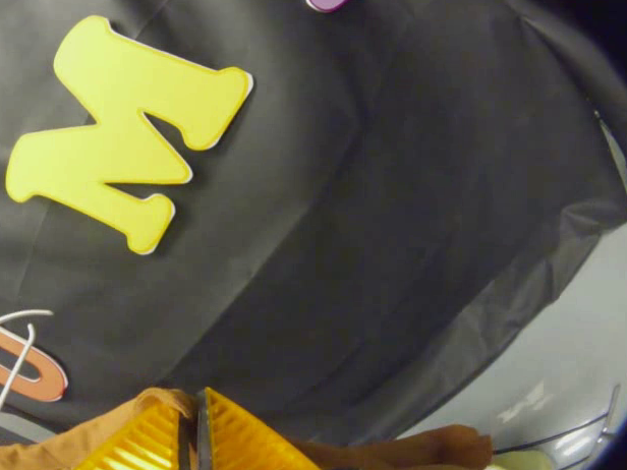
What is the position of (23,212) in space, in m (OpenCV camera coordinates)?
(-0.433, -0.054, 0.353)

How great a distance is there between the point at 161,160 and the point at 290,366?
530 millimetres

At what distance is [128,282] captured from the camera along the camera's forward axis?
17.94 inches

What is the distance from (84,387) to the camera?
0.505 metres

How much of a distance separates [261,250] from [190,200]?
0.138 metres

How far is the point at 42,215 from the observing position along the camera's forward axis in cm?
36.6

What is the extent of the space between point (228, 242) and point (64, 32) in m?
0.461

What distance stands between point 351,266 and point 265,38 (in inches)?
17.18

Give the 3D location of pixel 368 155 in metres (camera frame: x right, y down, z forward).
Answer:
(0.096, -0.142, 0.509)

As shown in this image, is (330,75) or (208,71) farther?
(330,75)

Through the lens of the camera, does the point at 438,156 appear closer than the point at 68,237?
No

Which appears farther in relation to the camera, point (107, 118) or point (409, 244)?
point (409, 244)

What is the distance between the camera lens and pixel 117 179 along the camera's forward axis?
0.383 m

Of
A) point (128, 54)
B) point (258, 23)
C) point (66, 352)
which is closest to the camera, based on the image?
point (128, 54)

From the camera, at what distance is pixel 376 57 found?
468mm

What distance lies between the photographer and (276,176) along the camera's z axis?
1.497 ft

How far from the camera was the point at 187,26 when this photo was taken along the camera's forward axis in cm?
35.2

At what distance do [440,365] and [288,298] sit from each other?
2.074 feet

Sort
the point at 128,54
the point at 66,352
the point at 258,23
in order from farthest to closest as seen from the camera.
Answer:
the point at 66,352 → the point at 258,23 → the point at 128,54

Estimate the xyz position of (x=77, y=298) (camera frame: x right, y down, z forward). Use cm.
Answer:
(-39.5, 12.2, 43.8)

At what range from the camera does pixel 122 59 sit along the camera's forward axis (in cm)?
32.9

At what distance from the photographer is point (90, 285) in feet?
1.433

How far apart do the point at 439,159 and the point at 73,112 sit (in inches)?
24.06
